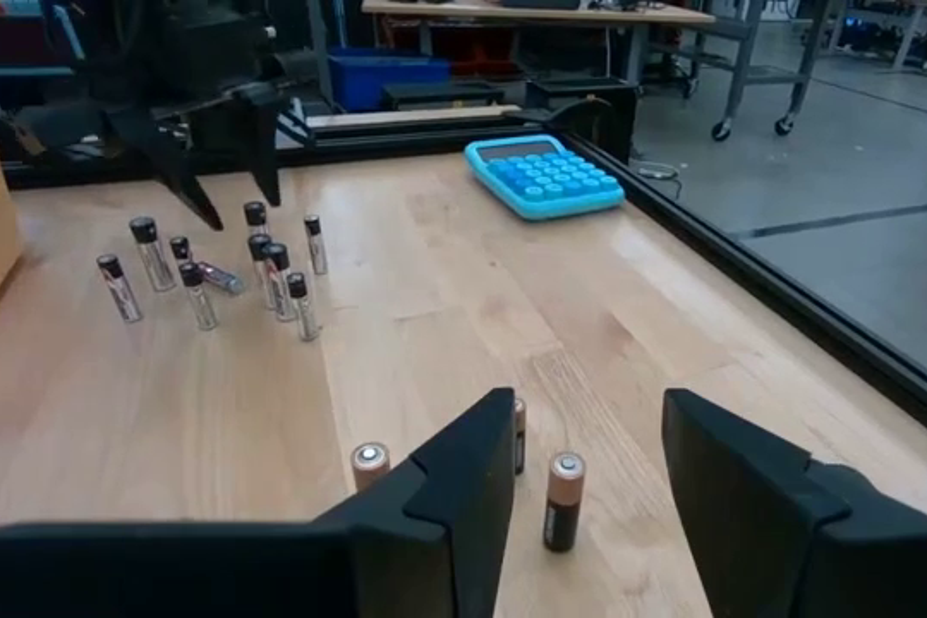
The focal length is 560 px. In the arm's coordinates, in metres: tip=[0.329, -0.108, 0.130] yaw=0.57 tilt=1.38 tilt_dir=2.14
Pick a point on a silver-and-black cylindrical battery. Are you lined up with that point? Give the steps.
Silver-and-black cylindrical battery: pixel (565, 469)
Spot straight below the gripper: below the image
Error right in the image ≈ 0.002 m
Error up in the image ≈ 0.064 m
Image right, in the arm's axes = (cos(yaw), sin(yaw)) = (cos(0.57), sin(0.57)) = (0.842, 0.540)
Image up, in the arm's axes = (-sin(yaw), cos(yaw)) = (-0.540, 0.842)
Move = error right × image right + error up × image up = 0.002 × (0.842, 0.540) + 0.064 × (-0.540, 0.842) = (-0.033, 0.055) m
Target = tip + move = (0.329, -0.108) + (-0.033, 0.055) = (0.296, -0.053) m
Distance to move = √((-0.033)² + 0.055²) = 0.064 m
Lined up (within 0.02 m)? 0.064 ≥ 0.02, so no
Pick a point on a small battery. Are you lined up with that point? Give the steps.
Small battery: pixel (371, 454)
Spot straight below the gripper: below the image
Error right in the image ≈ -0.072 m
Error up in the image ≈ 0.066 m
Image right, in the arm's axes = (cos(yaw), sin(yaw)) = (cos(0.57), sin(0.57)) = (0.842, 0.540)
Image up, in the arm's axes = (-sin(yaw), cos(yaw)) = (-0.540, 0.842)
Move = error right × image right + error up × image up = -0.072 × (0.842, 0.540) + 0.066 × (-0.540, 0.842) = (-0.096, 0.017) m
Target = tip + move = (0.329, -0.108) + (-0.096, 0.017) = (0.233, -0.091) m
Distance to move = √((-0.096)² + 0.017²) = 0.097 m
Lined up (within 0.02 m)? 0.097 ≥ 0.02, so no
